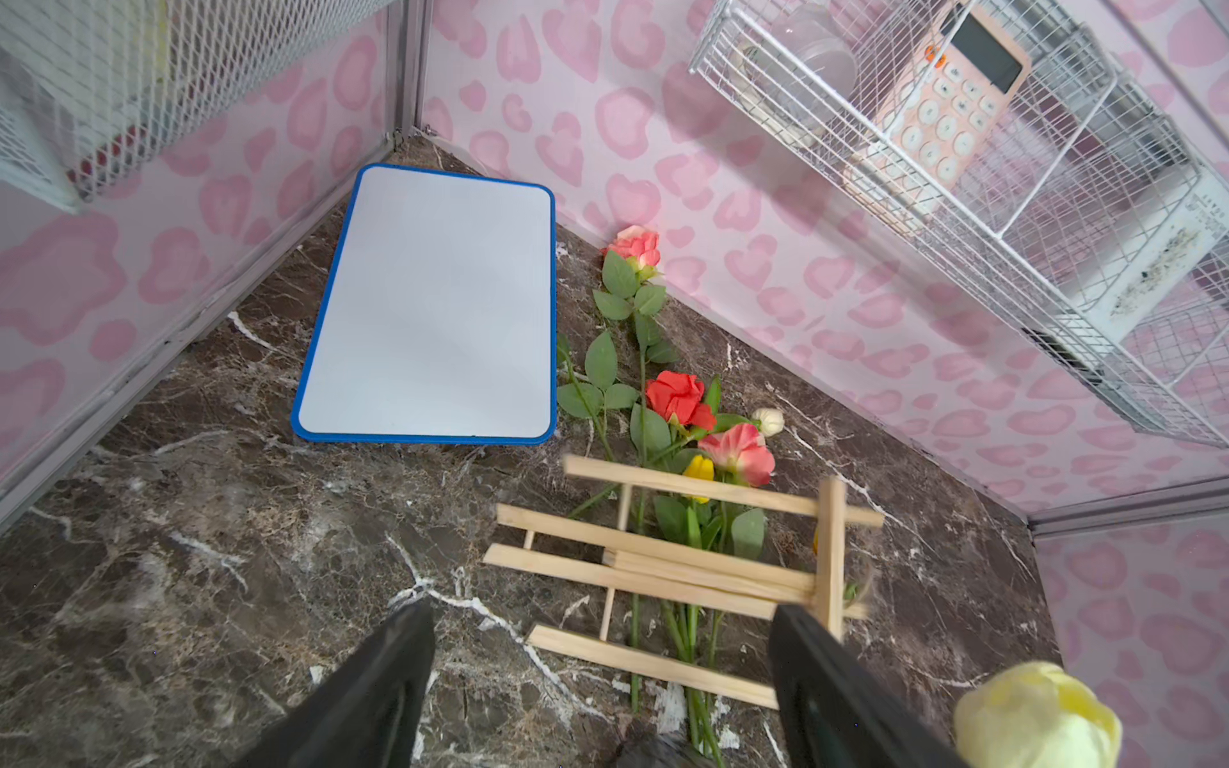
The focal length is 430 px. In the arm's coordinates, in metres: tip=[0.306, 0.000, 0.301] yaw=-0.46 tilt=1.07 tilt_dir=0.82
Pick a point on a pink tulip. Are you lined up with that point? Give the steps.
Pink tulip: at (736, 449)
Spot straight below the gripper: (423, 644)
Error right in the picture ~ 0.287 m
Error up in the picture ~ 0.175 m
Picture right, in the arm's axes = (cos(yaw), sin(yaw)) = (cos(-0.46), sin(-0.46)) = (0.896, -0.444)
Picture up, in the arm's axes = (-sin(yaw), cos(yaw)) = (0.444, 0.896)
Move = error right * picture right + error up * picture up = 0.287 * (0.896, -0.444) + 0.175 * (0.444, 0.896) = (0.335, 0.029) m
Target = tip + move = (0.306, 0.000) + (0.335, 0.029) = (0.641, 0.029) m
Length of the move = sqrt(0.335**2 + 0.029**2) = 0.336 m
Lined up (within 0.02 m)? 0.336 >= 0.02, so no
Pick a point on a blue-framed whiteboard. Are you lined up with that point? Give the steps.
Blue-framed whiteboard: at (429, 363)
Spot straight below the gripper: (423, 644)
Error right in the picture ~ -0.038 m
Error up in the picture ~ 0.203 m
Picture right, in the arm's axes = (cos(yaw), sin(yaw)) = (cos(-0.46), sin(-0.46)) = (0.896, -0.444)
Picture up, in the arm's axes = (-sin(yaw), cos(yaw)) = (0.444, 0.896)
Move = error right * picture right + error up * picture up = -0.038 * (0.896, -0.444) + 0.203 * (0.444, 0.896) = (0.056, 0.199) m
Target = tip + move = (0.306, 0.000) + (0.056, 0.199) = (0.362, 0.199) m
Length of the move = sqrt(0.056**2 + 0.199**2) = 0.207 m
Lined up (within 0.02 m)? 0.207 >= 0.02, so no
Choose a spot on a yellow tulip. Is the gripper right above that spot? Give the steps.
Yellow tulip: at (1030, 721)
Spot straight below the gripper: (423, 644)
Error right in the picture ~ 0.143 m
Error up in the picture ~ -0.023 m
Picture right, in the arm's axes = (cos(yaw), sin(yaw)) = (cos(-0.46), sin(-0.46)) = (0.896, -0.444)
Picture up, in the arm's axes = (-sin(yaw), cos(yaw)) = (0.444, 0.896)
Move = error right * picture right + error up * picture up = 0.143 * (0.896, -0.444) + (-0.023) * (0.444, 0.896) = (0.118, -0.084) m
Target = tip + move = (0.306, 0.000) + (0.118, -0.084) = (0.424, -0.084) m
Length of the move = sqrt(0.118**2 + (-0.084)**2) = 0.145 m
Lined up (within 0.02 m)? 0.145 >= 0.02, so no
